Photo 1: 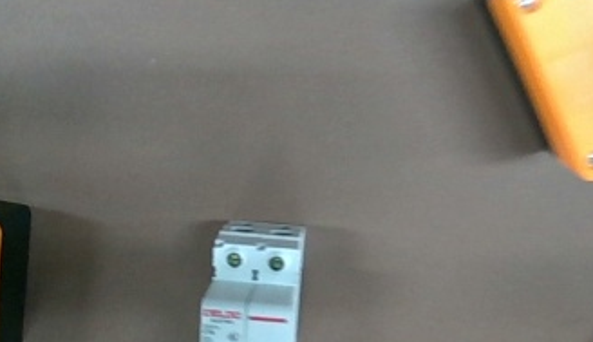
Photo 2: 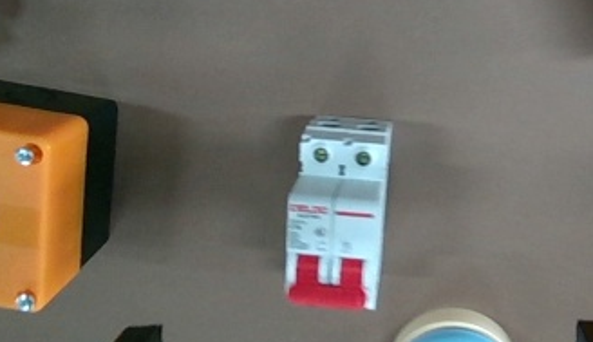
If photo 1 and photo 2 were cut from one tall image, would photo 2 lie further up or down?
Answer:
down
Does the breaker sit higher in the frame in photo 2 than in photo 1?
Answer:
yes
